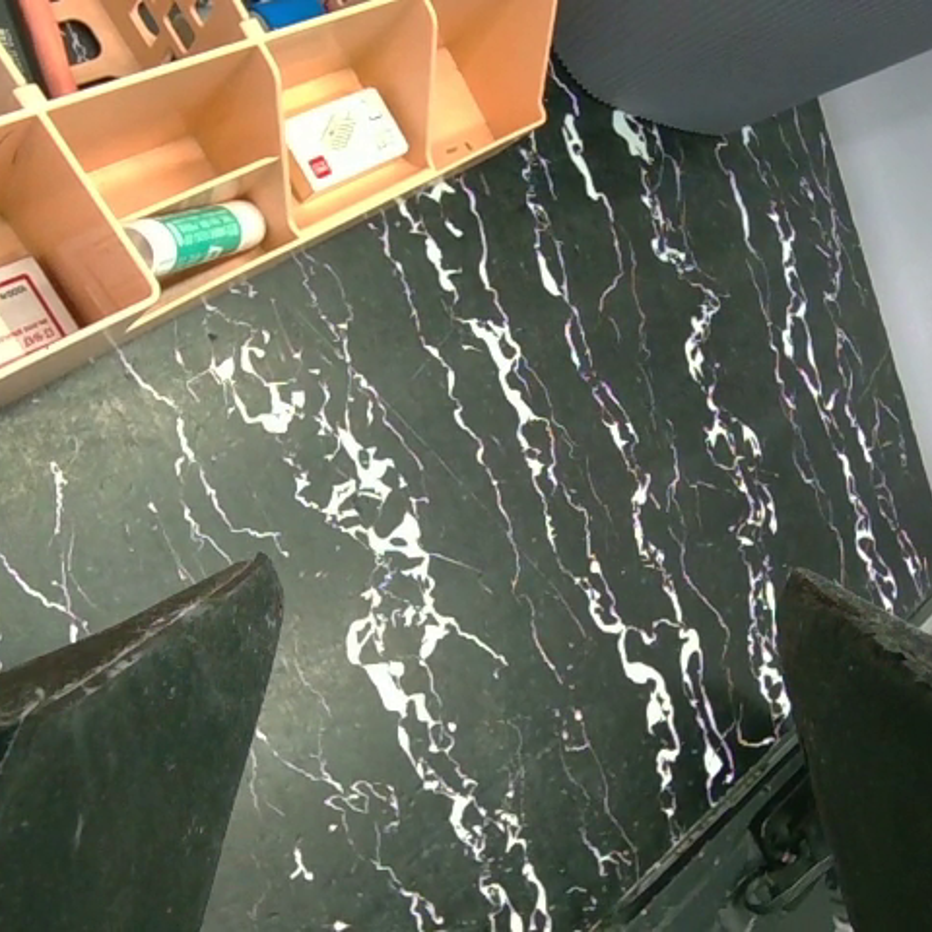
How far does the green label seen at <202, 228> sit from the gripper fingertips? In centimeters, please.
22.0cm away.
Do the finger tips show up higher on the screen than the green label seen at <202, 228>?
No.
